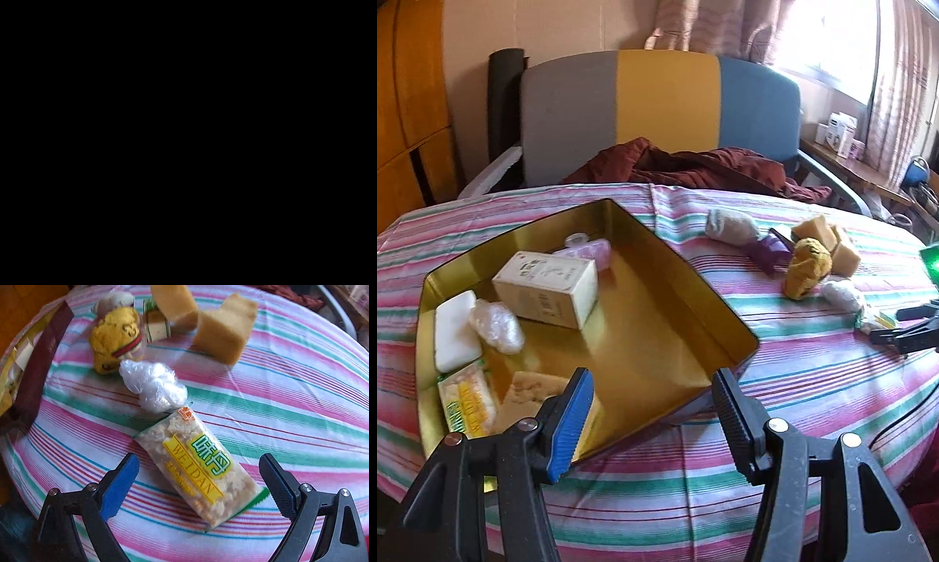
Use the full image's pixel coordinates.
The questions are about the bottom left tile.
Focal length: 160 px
| larger camera distance the pale sock near [113, 301] or the yellow plush near [115, 338] | The pale sock |
| camera depth of the crumpled plastic wad near [154, 386] | 5 in |
| which nearer the small green-striped box near [157, 324] or the WEIDAN snack pack near [199, 465] | The WEIDAN snack pack |
